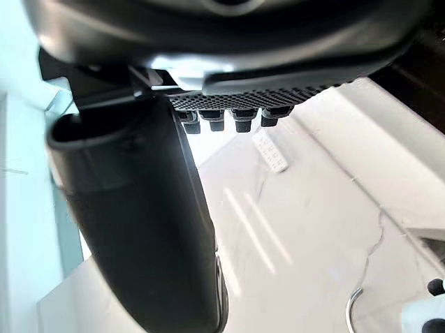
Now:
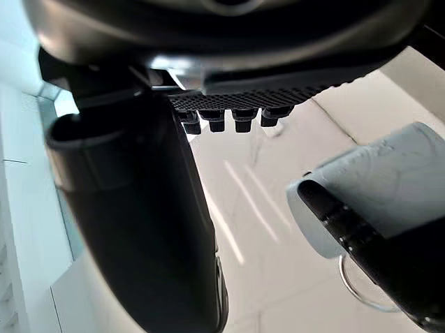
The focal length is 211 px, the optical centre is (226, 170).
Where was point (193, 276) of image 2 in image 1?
on the gripper
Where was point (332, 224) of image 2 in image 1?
moved
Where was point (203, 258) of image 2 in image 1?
on the gripper
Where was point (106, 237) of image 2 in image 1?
on the gripper
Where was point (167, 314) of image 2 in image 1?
on the gripper
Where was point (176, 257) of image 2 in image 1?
on the gripper
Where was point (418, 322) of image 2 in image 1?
out of view
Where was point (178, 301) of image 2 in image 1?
on the gripper
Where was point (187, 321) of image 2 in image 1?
on the gripper
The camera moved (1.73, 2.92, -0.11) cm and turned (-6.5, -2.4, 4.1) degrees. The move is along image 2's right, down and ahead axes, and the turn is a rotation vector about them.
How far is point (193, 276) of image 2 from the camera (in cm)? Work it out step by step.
Same point in image 1: it moves with the camera, so can't triangulate
Depth by eye ≈ 6.5 cm
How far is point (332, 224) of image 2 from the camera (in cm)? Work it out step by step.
Same point in image 1: it moved, so can't triangulate
Depth by eye ≈ 14.5 cm
